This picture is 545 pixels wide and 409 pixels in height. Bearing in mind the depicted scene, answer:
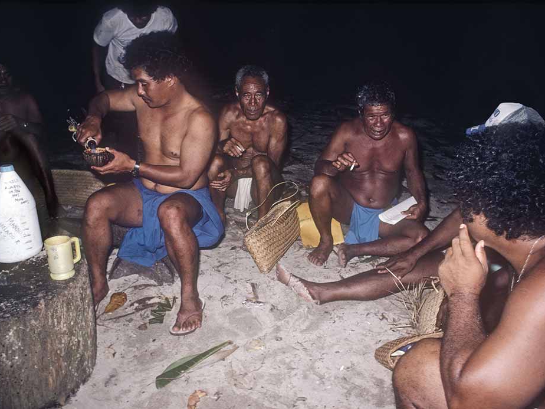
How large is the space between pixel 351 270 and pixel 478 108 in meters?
7.62

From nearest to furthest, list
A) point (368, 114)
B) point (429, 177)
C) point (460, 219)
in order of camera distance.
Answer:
point (460, 219)
point (368, 114)
point (429, 177)

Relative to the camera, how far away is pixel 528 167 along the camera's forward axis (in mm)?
1922

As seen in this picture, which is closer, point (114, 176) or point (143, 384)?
point (143, 384)

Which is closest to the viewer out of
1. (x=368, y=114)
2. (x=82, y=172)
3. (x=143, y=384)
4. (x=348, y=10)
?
(x=143, y=384)

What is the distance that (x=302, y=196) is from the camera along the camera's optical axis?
208 inches

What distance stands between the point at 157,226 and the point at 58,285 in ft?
3.54

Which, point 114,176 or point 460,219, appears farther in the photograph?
point 114,176

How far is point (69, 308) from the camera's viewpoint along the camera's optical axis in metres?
2.47

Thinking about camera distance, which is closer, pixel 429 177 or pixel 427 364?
pixel 427 364

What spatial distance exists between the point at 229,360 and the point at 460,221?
1.90 metres

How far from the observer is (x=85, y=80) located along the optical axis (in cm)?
1179

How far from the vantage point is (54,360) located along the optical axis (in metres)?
2.46

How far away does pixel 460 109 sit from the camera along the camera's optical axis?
986cm

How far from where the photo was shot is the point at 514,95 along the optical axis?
1109cm

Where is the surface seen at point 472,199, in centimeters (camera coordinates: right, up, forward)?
(89, 2, 200)

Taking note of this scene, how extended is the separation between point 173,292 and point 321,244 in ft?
4.63

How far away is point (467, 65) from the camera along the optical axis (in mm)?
15310

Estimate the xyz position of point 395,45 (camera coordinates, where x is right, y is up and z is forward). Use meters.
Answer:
(5.29, 6.82, 19.31)

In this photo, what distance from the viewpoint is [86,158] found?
313 centimetres

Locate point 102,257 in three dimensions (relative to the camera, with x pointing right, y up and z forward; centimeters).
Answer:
(-128, -40, 339)

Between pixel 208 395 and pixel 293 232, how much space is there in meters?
1.80

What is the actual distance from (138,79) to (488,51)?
58.3 feet
